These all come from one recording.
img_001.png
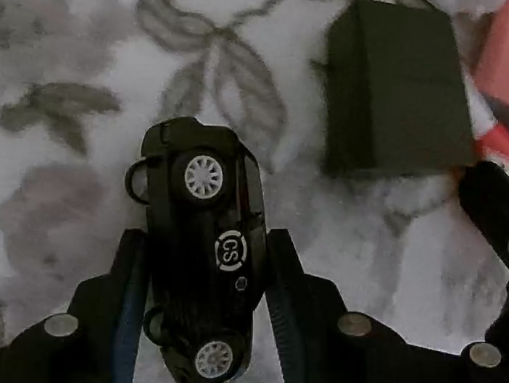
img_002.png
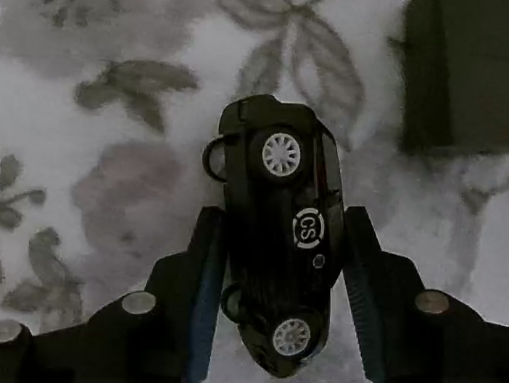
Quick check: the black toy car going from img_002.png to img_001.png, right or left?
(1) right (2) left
(2) left
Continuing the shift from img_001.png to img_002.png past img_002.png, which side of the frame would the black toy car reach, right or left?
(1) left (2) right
(2) right
